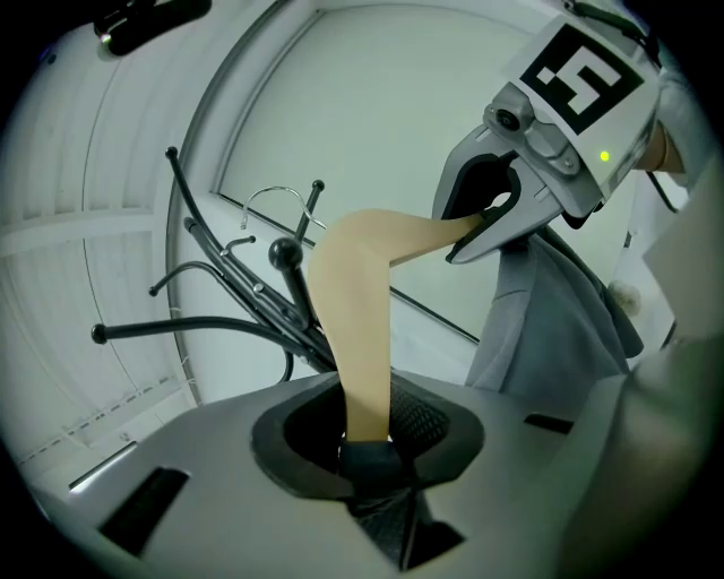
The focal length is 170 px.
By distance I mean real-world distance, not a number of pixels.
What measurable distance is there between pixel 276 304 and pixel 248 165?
103.1 centimetres

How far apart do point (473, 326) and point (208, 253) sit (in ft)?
2.492

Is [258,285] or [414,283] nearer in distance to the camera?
[258,285]

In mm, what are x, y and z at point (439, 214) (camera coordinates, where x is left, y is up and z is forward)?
(-74, 71, 147)

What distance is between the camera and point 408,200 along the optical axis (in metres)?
0.540

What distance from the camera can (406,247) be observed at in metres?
0.115

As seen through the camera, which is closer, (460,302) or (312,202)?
(312,202)

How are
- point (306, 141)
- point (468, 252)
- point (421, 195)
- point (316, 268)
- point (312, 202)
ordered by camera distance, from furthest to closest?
point (306, 141)
point (421, 195)
point (312, 202)
point (468, 252)
point (316, 268)

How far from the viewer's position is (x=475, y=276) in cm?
51.6

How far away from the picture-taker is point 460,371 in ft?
1.346

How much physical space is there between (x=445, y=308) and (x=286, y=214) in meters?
0.770

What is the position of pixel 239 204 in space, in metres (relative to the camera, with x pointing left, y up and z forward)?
(0.701, 0.481, 0.790)

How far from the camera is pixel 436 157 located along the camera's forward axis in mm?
475

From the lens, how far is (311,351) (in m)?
0.175

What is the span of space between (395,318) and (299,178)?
0.702m

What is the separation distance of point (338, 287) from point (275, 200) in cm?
84.0

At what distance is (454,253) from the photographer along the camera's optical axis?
14.5cm

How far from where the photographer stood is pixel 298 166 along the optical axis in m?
0.638

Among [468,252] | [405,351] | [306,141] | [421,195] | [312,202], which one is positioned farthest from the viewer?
[306,141]

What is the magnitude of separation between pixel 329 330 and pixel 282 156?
932 mm

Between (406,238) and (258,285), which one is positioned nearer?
(406,238)

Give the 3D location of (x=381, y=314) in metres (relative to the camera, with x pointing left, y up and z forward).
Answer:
(-0.011, -0.016, 0.099)

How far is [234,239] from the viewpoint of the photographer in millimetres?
594
